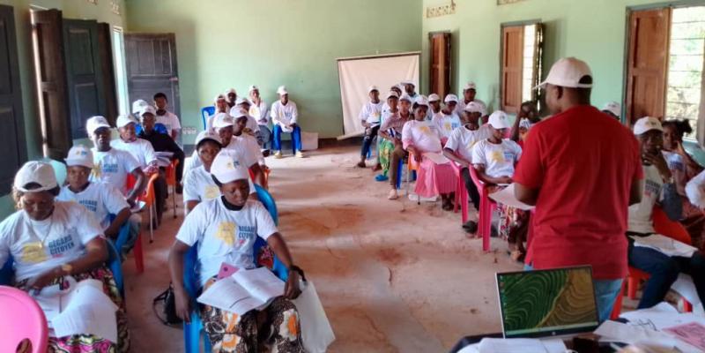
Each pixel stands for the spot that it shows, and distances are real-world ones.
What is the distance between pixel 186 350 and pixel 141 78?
775cm

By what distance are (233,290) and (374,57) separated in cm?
860

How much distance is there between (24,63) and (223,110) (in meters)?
3.70

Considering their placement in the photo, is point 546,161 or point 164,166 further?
point 164,166

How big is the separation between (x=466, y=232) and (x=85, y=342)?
382 centimetres

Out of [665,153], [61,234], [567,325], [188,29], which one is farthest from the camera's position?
[188,29]

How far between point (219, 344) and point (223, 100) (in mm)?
6588

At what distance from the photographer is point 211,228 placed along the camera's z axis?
322 cm

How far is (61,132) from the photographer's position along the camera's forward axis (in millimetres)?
5531

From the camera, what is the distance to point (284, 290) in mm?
3049

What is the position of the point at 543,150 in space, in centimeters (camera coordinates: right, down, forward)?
(71, -10, 226)

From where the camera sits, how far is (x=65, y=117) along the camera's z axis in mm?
5566

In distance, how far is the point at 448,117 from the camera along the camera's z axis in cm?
807

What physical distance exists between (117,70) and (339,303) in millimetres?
7316

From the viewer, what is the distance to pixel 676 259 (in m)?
3.47

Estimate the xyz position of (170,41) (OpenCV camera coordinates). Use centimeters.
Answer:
(-302, -223, 1015)

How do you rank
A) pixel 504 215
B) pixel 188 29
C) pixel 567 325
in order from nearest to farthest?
pixel 567 325, pixel 504 215, pixel 188 29

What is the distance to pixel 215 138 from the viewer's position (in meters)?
4.88

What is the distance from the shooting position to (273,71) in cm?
1125

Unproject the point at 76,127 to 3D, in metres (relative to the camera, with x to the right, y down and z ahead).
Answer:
(-2.80, -0.49, 6.19)

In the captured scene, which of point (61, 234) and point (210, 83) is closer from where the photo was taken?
point (61, 234)

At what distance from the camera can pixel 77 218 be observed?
10.6ft

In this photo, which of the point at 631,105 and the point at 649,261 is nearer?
the point at 649,261
